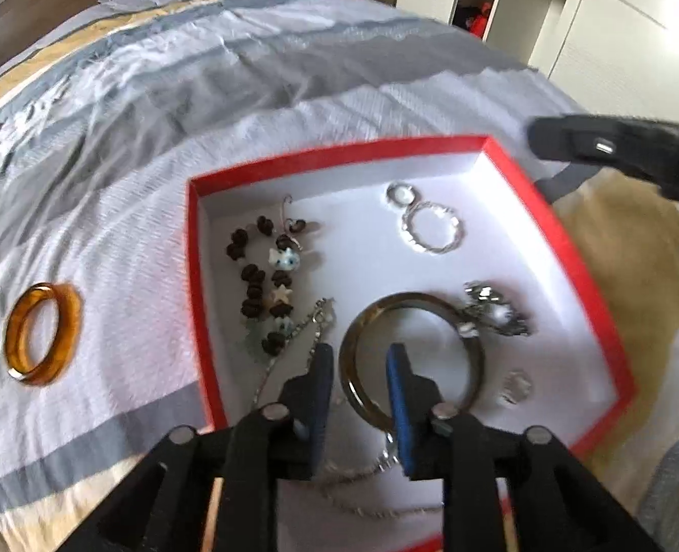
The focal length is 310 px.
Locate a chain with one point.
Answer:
(383, 513)

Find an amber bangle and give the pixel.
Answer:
(41, 332)

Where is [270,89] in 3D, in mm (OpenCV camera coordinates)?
(-70, -182, 263)

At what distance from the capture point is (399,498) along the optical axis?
0.118 m

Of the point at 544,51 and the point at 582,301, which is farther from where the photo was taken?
the point at 544,51

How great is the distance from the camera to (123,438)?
0.380ft

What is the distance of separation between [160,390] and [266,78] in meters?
0.303

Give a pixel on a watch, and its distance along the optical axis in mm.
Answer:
[496,314], 162 mm

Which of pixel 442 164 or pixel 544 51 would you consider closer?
pixel 442 164

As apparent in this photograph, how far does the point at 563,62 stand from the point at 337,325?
4.084ft

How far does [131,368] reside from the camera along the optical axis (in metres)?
0.137

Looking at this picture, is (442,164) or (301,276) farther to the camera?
(442,164)

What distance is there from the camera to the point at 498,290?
0.566 ft

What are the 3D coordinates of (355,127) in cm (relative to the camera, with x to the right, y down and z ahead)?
(1.1, -11.7, 22.9)

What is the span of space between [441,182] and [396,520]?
0.696 ft

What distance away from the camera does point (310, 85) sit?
26.9cm

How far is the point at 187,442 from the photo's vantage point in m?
0.066

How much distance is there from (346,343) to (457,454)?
91mm

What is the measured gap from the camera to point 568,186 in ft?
0.713

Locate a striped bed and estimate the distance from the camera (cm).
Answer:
(171, 96), 26.6 cm

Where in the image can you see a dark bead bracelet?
(257, 283)

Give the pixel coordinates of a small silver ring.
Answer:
[398, 193]

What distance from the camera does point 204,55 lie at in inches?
13.01
